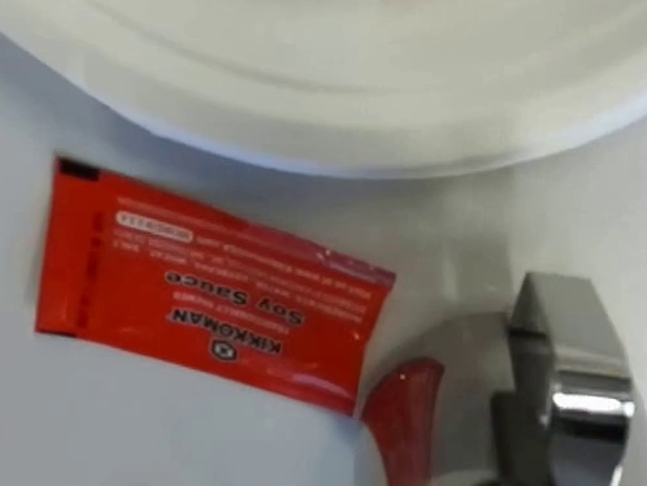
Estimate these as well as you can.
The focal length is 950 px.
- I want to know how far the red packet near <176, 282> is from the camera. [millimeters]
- 241 millimeters.
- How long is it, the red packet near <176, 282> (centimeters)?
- 8.3 centimeters.
